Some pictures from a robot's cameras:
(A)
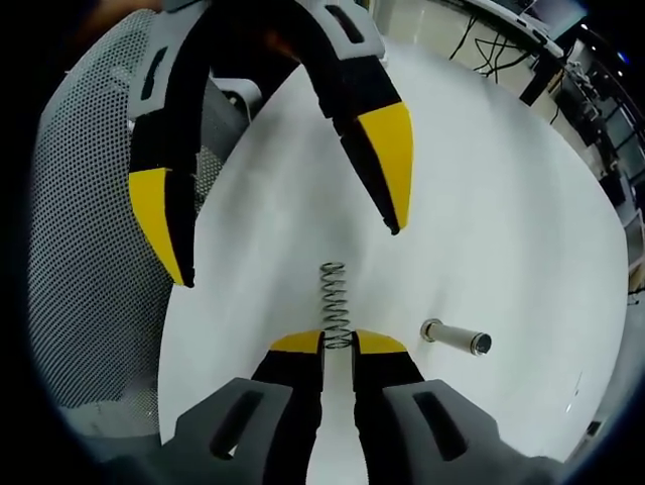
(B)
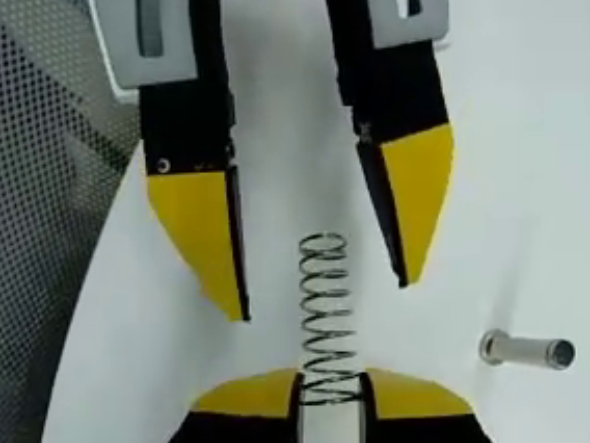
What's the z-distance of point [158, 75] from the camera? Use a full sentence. The z-distance from the camera to point [158, 75] is 98 mm.
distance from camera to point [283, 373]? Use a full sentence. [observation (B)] Along the camera's viewing axis, point [283, 373] is 112 mm out.
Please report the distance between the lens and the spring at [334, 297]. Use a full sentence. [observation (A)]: Seen from the camera, the spring at [334, 297] lies at a depth of 136 mm.
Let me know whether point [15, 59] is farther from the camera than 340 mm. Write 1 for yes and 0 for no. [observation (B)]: 0
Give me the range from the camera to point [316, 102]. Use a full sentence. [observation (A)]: Along the camera's viewing axis, point [316, 102] is 181 mm out.
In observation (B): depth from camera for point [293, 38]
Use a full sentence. In camera coordinates, point [293, 38] has a depth of 224 mm.
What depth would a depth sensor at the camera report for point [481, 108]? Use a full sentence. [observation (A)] The picture puts point [481, 108] at a depth of 192 mm.
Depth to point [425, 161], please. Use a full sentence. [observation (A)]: Looking through the camera, point [425, 161] is about 164 mm away.
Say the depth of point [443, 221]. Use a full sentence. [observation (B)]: Point [443, 221] lies at roughly 203 mm from the camera.
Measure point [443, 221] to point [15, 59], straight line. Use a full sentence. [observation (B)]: The Euclidean distance from point [443, 221] to point [15, 59] measures 217 mm.
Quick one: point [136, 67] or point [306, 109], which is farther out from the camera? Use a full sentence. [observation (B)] Of point [306, 109] and point [136, 67], the one farther from the camera is point [306, 109].
